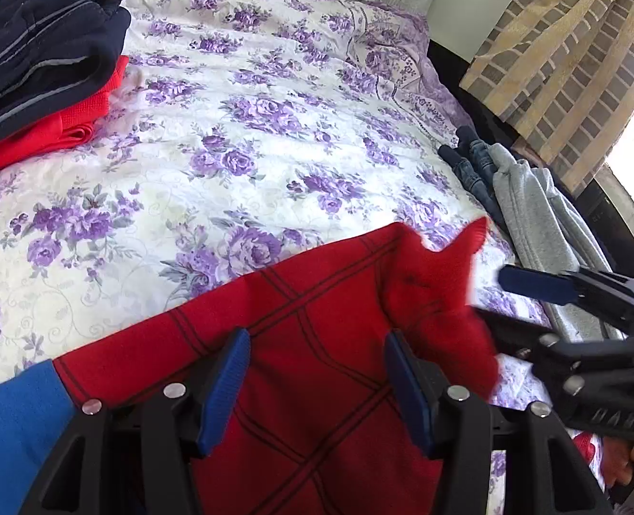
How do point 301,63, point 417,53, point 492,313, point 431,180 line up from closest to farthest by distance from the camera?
point 492,313 → point 431,180 → point 301,63 → point 417,53

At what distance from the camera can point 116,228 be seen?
108 mm

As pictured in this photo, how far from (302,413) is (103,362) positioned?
73 mm

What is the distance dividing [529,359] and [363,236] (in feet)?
0.337

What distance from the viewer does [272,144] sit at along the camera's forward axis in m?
0.199

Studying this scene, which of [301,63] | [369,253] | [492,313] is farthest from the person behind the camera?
[301,63]

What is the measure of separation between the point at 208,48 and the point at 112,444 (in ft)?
1.310

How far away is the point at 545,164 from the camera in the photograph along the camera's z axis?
47.4 centimetres

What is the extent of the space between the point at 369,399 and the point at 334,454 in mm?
28

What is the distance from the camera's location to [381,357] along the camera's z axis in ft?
0.407

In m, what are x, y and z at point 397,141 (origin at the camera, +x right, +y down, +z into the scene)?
(0.095, -0.137, 0.319)

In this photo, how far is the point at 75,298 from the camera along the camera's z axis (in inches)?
3.25

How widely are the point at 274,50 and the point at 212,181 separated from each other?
30.3 cm

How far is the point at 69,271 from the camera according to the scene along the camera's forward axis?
0.282 feet

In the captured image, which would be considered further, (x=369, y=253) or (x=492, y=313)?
(x=369, y=253)

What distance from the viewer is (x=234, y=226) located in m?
0.140

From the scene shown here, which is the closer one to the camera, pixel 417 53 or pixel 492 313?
pixel 492 313

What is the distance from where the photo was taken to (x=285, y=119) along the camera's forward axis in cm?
23.5

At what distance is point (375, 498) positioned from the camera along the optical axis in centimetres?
8.2

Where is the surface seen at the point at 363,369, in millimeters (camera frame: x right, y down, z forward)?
(20, 48, 118)

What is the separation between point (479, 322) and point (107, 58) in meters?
0.229

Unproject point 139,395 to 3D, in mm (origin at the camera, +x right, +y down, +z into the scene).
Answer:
(-57, 44, 74)

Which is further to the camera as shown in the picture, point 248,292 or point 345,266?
point 345,266
